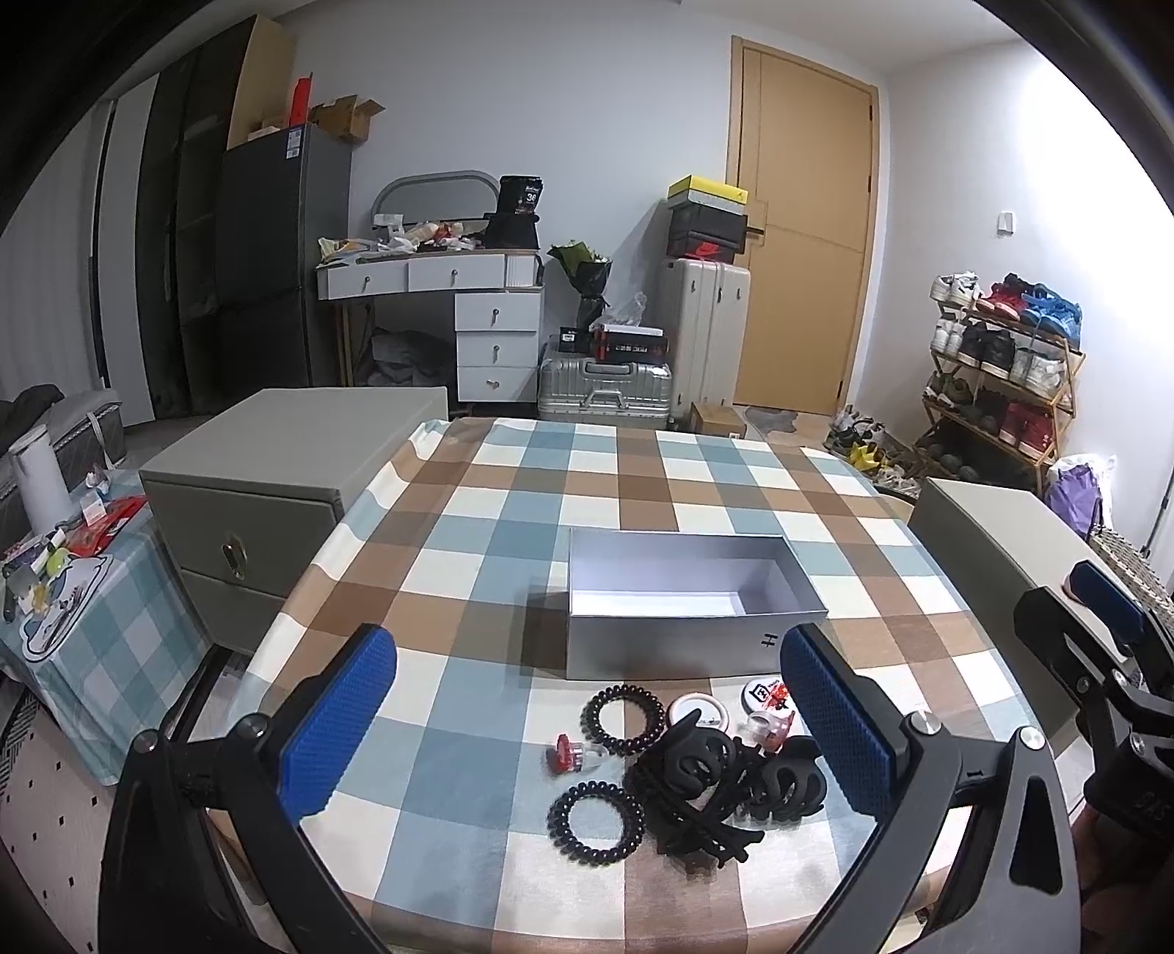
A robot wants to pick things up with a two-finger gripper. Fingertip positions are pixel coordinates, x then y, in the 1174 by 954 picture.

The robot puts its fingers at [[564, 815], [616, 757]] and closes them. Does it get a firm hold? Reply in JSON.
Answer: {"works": false, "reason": "misses"}

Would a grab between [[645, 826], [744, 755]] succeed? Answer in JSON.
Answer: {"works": true}

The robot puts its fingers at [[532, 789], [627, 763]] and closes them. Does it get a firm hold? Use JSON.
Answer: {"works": false, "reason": "slips"}

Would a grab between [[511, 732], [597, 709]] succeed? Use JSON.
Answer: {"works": false, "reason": "misses"}

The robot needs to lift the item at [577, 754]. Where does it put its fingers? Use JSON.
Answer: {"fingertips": [[538, 757], [602, 762]]}

